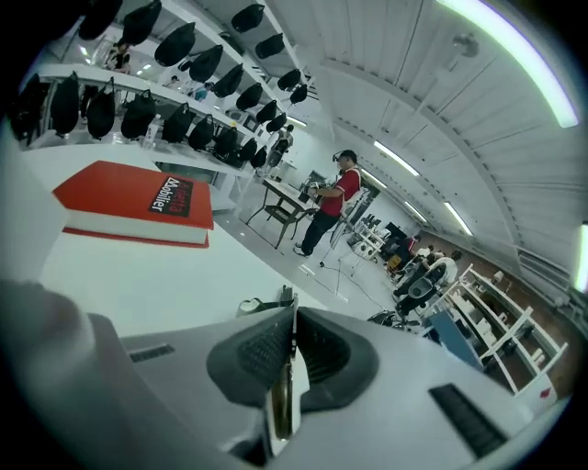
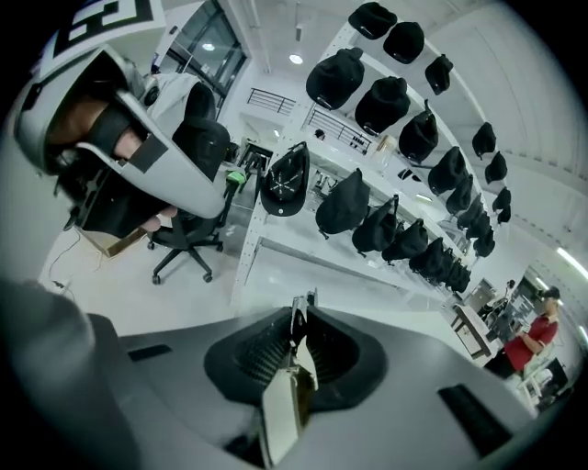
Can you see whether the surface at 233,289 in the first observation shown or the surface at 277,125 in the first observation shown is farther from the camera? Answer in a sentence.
Seen from the camera, of the surface at 233,289 in the first observation shown and the surface at 277,125 in the first observation shown the further one is the surface at 277,125 in the first observation shown.
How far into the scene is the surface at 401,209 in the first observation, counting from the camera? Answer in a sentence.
Seen from the camera, the surface at 401,209 in the first observation lies at a depth of 4.14 m.
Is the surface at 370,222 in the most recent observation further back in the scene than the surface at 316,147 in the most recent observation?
yes
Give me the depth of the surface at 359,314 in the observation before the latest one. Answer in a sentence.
The scene depth at the surface at 359,314 in the observation before the latest one is 1.60 m.
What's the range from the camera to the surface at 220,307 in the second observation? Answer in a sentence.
The z-distance from the camera to the surface at 220,307 in the second observation is 0.97 m.
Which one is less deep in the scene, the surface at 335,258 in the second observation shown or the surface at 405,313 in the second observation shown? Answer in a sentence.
For the surface at 335,258 in the second observation shown versus the surface at 405,313 in the second observation shown, closer to the camera is the surface at 335,258 in the second observation shown.
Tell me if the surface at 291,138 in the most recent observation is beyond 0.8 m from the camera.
no
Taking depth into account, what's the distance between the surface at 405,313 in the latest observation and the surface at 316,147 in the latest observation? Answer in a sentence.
The estimated distance from the surface at 316,147 in the latest observation to the surface at 405,313 in the latest observation is 2.07 m.
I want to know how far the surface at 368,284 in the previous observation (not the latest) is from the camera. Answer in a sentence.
The surface at 368,284 in the previous observation (not the latest) sits 2.53 m from the camera.
